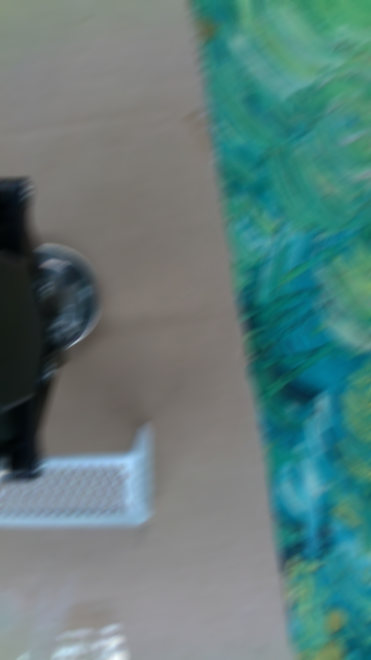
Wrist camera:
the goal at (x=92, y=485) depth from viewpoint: 28.2 cm
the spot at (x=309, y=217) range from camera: 28.3 cm
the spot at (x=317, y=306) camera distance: 28.7 cm
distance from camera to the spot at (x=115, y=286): 28.2 cm
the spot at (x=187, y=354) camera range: 28.5 cm
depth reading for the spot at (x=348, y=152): 28.1 cm
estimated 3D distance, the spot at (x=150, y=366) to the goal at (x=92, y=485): 7.9 cm
